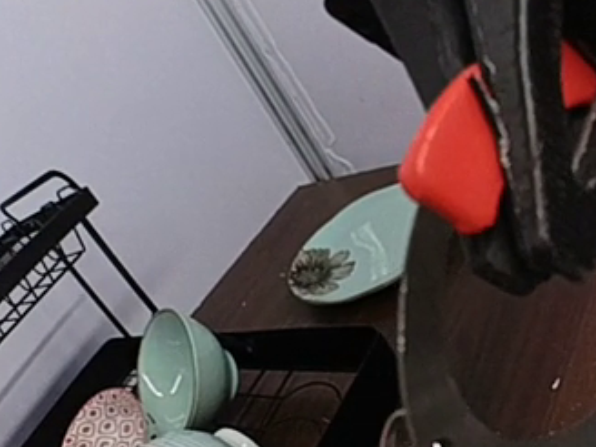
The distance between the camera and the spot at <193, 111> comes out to 33.3 in.
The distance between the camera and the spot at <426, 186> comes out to 3.4 in.
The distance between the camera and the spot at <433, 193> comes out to 3.4 in.
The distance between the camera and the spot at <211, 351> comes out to 19.6 in.
